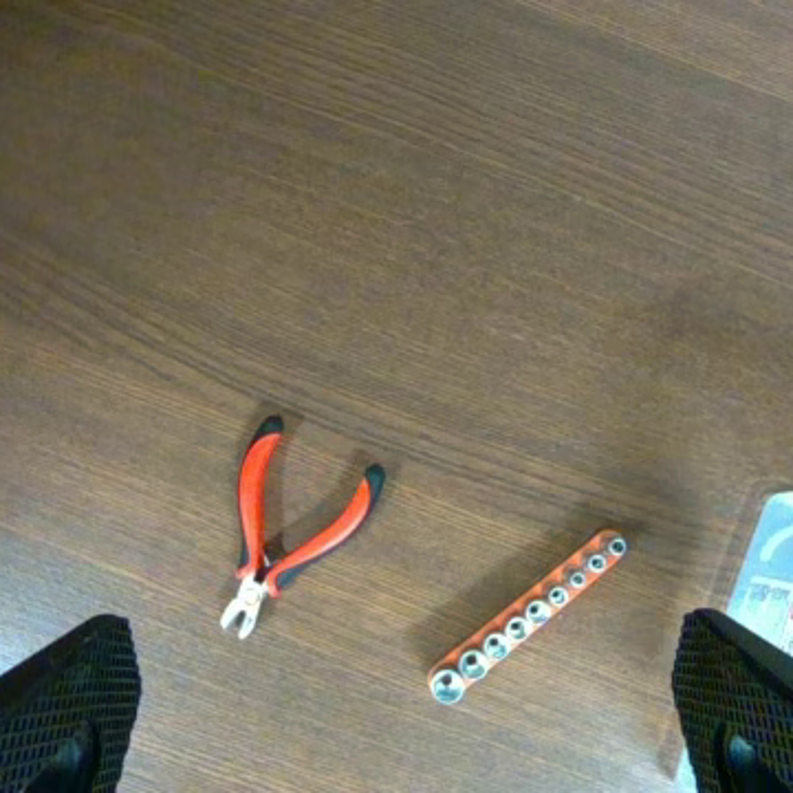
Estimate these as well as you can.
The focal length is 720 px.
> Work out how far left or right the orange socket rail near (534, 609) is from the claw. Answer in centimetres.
6.2 centimetres to the right or so.
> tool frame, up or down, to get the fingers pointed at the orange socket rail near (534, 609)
You'd move down.
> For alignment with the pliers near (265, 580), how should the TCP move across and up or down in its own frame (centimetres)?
It's 7.3 centimetres to the left and 16.7 centimetres down in the gripper's frame.
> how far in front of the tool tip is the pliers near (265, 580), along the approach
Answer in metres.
Still 0.211 metres.
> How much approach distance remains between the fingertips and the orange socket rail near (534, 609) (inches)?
Approximately 8.2 inches.
